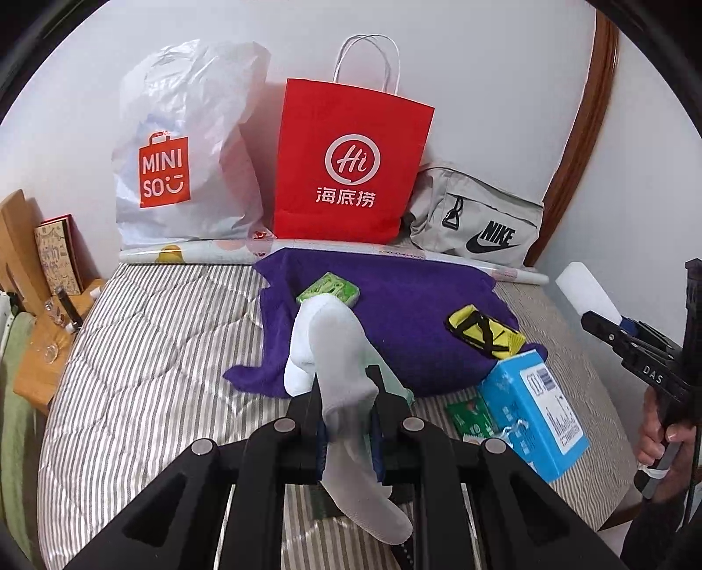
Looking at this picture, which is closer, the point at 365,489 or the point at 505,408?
the point at 365,489

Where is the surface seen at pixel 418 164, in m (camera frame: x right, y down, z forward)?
(0.117, -0.230, 0.389)

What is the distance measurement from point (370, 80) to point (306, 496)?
1.935 feet

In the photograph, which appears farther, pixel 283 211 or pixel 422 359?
pixel 283 211

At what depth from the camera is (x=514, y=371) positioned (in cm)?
25.4

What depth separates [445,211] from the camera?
45.6 centimetres

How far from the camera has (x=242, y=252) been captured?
1.182 ft

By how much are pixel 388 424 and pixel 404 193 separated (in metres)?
0.42

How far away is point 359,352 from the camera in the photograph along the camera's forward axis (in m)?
0.11

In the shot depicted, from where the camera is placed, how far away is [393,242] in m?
0.52

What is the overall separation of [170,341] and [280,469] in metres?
0.28

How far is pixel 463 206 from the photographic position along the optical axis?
0.43m

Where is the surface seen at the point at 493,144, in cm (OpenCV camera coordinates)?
(33.3, -36.5, 46.7)

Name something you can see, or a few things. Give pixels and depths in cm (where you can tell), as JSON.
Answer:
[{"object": "green tissue pack", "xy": [329, 290]}, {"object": "grey Nike bag", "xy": [478, 219], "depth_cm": 44.8}, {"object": "blue box", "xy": [531, 417], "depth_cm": 21.4}, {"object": "purple towel", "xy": [395, 298], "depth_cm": 38.5}, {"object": "white plastic bag", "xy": [184, 145], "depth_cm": 25.1}, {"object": "red paper bag", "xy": [347, 162], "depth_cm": 37.0}]

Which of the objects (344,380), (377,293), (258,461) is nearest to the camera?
(258,461)

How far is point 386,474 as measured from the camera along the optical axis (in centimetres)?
6.3

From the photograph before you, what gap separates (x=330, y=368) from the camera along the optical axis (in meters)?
0.10

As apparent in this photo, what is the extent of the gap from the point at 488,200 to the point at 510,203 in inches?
2.78
